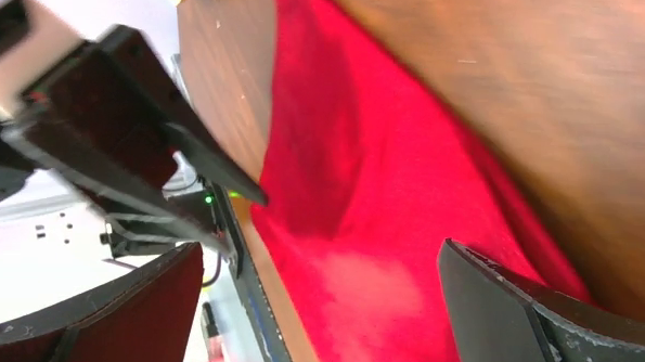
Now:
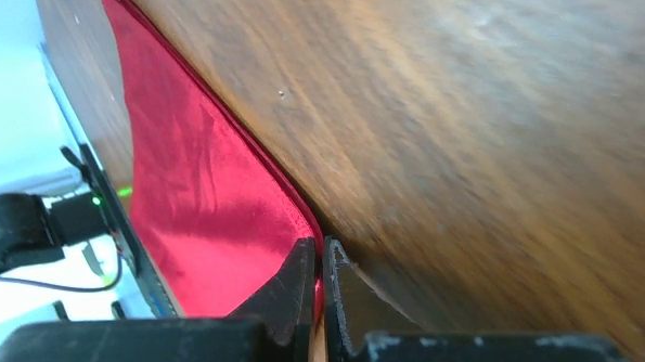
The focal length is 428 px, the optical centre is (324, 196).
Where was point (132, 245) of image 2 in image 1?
[237, 245]
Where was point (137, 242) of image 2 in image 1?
[242, 242]
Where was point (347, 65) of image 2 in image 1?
[576, 16]
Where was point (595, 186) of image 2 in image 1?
out of view
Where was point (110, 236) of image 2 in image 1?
[215, 235]
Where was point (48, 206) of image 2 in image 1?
[166, 198]
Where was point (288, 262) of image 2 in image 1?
on the gripper
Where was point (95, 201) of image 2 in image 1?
[207, 199]
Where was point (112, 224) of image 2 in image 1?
[220, 223]
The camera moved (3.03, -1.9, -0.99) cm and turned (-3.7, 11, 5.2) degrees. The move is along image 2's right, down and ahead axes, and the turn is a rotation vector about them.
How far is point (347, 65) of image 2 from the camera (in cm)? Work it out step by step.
In image 1: (576, 16)
Lens distortion: small
Without the rotation = (576, 16) rotated by (3.7, -11, -5.2) degrees = (464, -18)
Disparity in x = 464 − 347 = 117 px
Pixels from centre = 464 − 324 = 140 px
Depth = (focal length × move right − pixels from centre × move ahead) / disparity = (428 × 3.03 − 140 × (-0.99)) / 117 = (1296.84 − (-138.6)) / 117 = 1435.44 / 117 = 12.3 cm
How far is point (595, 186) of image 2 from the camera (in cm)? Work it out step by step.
In image 1: out of view, so can't triangulate
Depth by eye ≈ 7.7 cm
